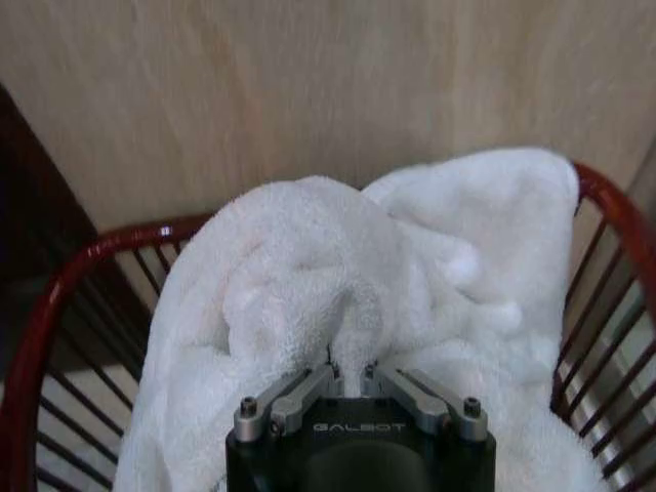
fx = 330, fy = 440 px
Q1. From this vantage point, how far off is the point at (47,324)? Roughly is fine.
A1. around 9 in

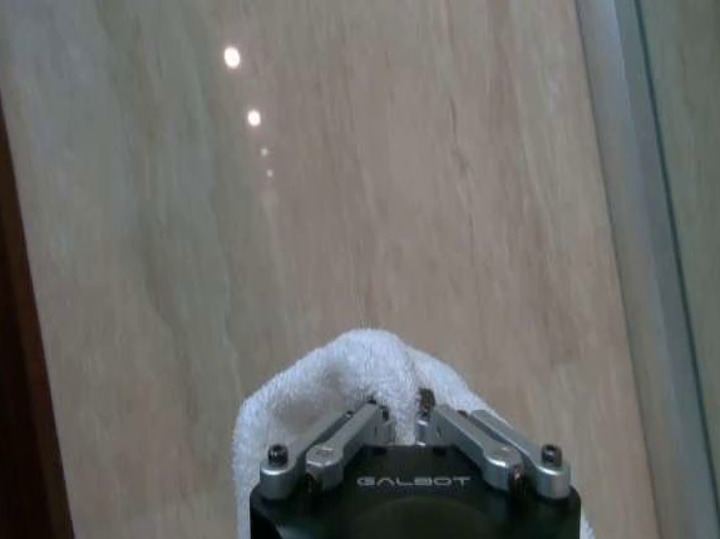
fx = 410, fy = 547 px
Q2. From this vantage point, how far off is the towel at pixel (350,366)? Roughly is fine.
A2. around 7 in

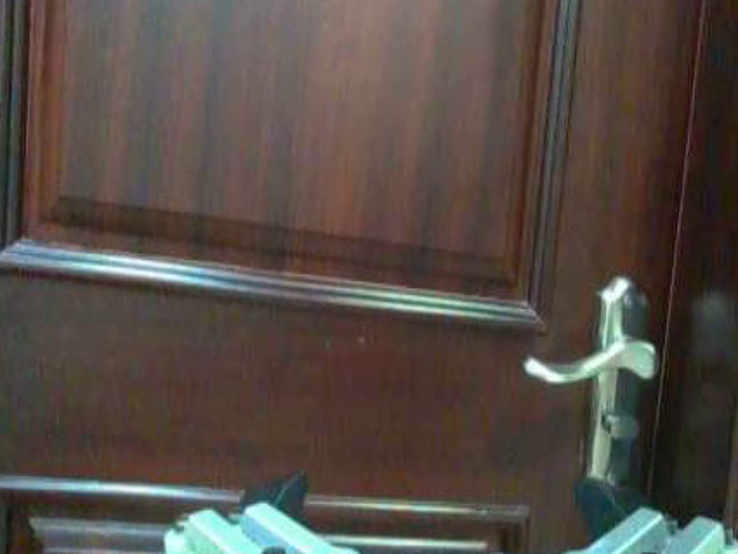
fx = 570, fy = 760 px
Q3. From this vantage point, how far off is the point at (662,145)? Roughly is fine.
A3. around 19 in

